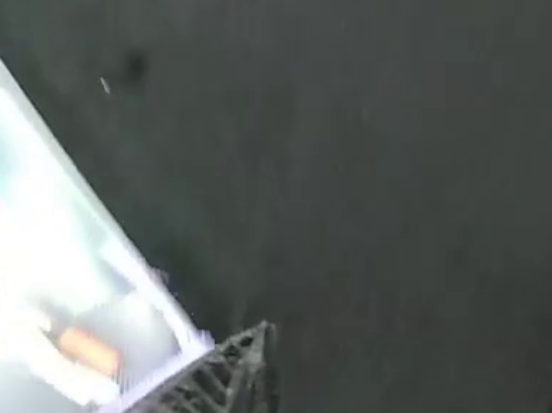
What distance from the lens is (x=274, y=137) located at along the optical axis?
30.6 centimetres

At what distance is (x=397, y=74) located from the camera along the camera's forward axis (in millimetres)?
305

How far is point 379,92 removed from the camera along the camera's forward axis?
12.00 inches

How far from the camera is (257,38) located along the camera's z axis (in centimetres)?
31.1

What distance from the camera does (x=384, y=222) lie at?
0.30 metres

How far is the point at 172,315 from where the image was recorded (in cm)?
29.8

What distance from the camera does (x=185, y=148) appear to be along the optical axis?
0.31m

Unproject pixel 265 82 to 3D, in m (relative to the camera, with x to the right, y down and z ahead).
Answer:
(-0.004, -0.058, 0.309)

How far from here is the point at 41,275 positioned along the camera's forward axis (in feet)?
0.99

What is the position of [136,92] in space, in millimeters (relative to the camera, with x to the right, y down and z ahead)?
(-64, -52, 311)

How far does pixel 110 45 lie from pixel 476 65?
0.559 ft

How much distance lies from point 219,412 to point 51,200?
0.22 meters

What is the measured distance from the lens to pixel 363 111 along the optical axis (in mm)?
304

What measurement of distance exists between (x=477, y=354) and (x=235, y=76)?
0.17 meters

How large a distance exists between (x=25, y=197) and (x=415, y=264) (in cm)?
17.9

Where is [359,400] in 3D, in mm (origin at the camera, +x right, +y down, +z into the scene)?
(38, 89, 290)

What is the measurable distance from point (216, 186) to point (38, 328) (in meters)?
0.10

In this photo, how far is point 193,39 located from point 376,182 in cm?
10.8
